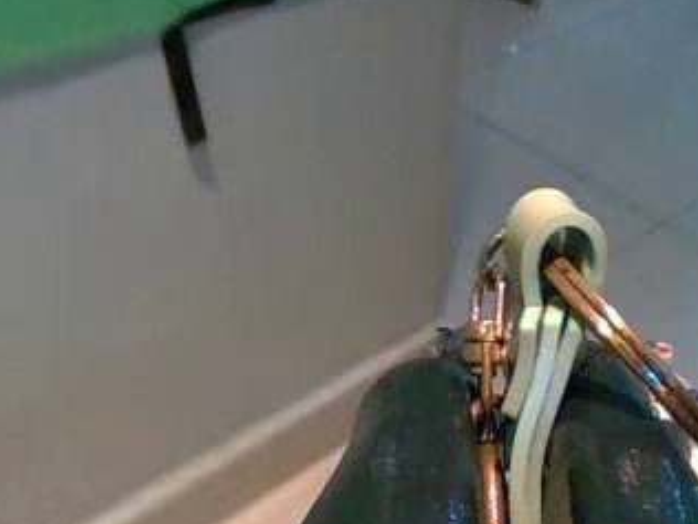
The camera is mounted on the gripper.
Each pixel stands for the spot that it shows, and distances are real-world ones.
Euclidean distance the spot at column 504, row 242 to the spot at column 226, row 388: 81 cm.
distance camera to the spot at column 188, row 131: 68 cm.
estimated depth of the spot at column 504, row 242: 8 cm.
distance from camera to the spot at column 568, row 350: 8 cm.
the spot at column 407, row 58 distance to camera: 79 cm.
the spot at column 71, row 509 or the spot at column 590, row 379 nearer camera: The spot at column 590, row 379.
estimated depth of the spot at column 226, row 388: 87 cm.
